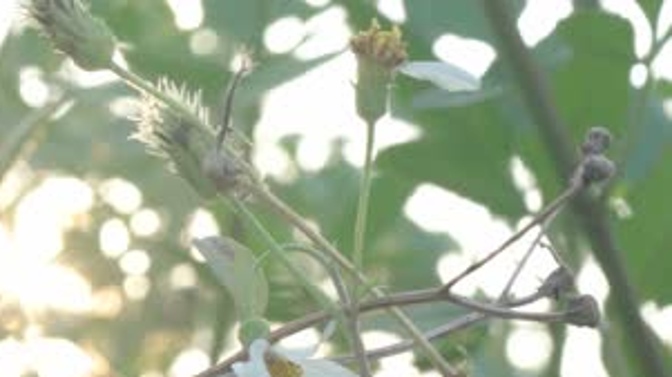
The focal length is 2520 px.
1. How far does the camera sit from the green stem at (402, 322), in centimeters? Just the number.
30.3
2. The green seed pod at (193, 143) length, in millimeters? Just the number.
17
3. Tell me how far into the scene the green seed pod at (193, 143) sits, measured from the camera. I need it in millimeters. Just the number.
306
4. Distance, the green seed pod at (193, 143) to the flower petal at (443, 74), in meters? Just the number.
0.038
